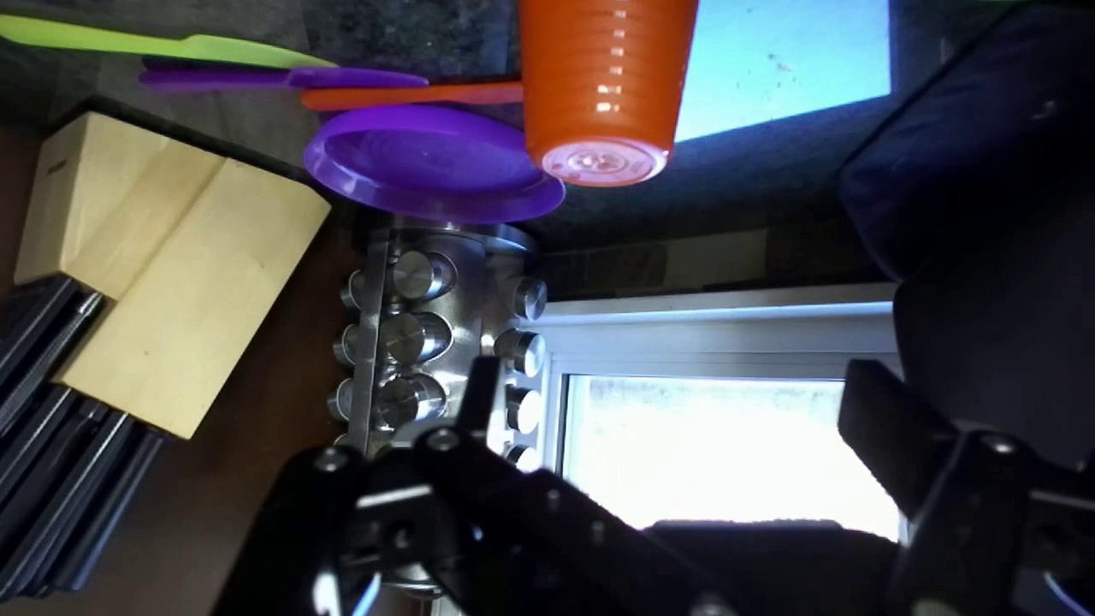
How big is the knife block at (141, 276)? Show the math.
True span ≈ 19.2 cm
Opposite edges: (89, 395), (198, 149)
Span in pixels = √((198 - 89)² + (395 - 149)²) = 269 px
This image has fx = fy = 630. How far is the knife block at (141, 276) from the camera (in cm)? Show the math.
Depth = focal length · true span / span in pixels = 630 · 19.2 / 269 = 45.0 cm
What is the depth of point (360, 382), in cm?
62.3
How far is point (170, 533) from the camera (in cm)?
56.5
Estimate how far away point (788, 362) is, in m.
0.604
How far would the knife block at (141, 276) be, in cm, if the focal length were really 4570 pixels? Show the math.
Depth = focal length · true span / span in pixels = 4570 · 19.2 / 269 = 326.2 cm
